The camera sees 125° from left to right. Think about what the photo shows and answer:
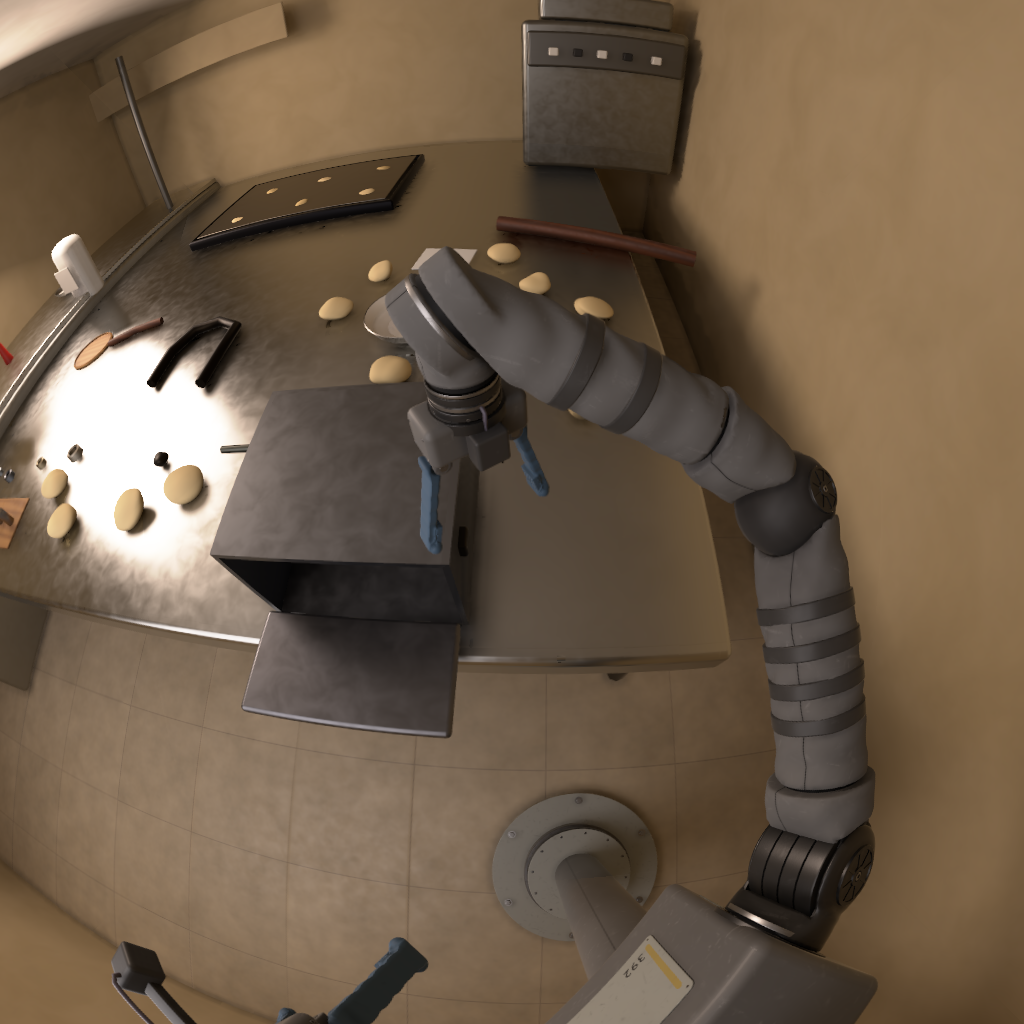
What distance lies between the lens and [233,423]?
1.219 m

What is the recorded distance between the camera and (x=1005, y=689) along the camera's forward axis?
0.516m

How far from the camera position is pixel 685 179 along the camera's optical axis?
224.0 cm

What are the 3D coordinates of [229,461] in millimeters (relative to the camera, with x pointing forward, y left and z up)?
(1142, 787, 141)

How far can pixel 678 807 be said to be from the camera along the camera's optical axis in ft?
4.324

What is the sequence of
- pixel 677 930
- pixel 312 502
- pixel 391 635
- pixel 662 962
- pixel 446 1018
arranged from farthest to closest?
1. pixel 446 1018
2. pixel 391 635
3. pixel 312 502
4. pixel 677 930
5. pixel 662 962

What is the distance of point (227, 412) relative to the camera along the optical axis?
4.088ft

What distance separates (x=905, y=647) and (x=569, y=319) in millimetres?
1213

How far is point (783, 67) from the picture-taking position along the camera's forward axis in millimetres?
978

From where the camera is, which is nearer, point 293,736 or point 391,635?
point 391,635

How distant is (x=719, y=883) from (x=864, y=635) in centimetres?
97.8

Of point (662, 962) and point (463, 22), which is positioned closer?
point (662, 962)

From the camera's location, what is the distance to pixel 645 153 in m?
2.178

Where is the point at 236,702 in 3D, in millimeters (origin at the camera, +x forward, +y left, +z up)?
(1518, 1081, -747)

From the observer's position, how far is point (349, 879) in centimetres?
119.3

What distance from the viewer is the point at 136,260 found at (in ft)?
6.995

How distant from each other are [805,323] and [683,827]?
179.2cm

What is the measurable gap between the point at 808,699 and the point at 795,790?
0.311ft

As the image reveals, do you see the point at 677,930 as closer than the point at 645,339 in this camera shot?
Yes

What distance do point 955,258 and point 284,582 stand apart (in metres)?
1.693

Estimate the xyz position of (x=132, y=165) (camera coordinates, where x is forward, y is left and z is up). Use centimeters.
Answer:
(237.0, 339.1, 309.6)

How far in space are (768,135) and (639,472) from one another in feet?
5.265

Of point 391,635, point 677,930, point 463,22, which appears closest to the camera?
point 677,930
